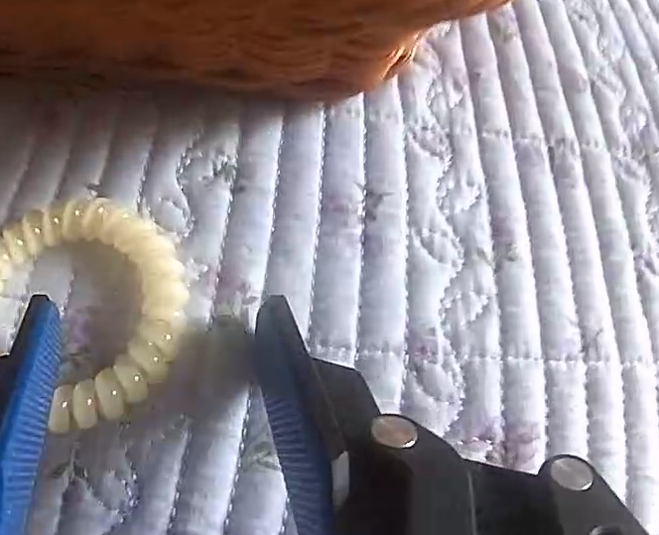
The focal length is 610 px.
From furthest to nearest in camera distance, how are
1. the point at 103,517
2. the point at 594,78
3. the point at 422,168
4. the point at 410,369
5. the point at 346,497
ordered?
1. the point at 594,78
2. the point at 422,168
3. the point at 410,369
4. the point at 103,517
5. the point at 346,497

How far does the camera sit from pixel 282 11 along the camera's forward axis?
10.5 cm

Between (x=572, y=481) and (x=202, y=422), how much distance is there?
0.075 m

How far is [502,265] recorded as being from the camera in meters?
0.147

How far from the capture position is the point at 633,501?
0.398 ft

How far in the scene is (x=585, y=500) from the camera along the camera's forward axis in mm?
76

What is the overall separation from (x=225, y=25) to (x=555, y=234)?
97mm

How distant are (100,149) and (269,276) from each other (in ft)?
0.190

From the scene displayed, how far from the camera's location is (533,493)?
0.268 feet

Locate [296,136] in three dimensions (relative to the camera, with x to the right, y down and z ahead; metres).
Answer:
(-0.008, -0.034, 0.159)

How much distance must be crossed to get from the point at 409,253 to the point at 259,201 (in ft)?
0.126

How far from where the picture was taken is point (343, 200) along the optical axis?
151 mm

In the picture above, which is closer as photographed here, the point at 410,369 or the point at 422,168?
the point at 410,369

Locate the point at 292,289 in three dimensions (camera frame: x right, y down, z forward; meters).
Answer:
(-0.008, 0.005, 0.138)

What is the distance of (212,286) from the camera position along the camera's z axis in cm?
13.7

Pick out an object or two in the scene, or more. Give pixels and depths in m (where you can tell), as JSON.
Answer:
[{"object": "basket", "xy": [6, 31]}, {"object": "bed", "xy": [610, 239], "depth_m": 0.154}, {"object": "cream coil bracelet", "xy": [67, 296]}]

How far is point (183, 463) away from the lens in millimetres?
119
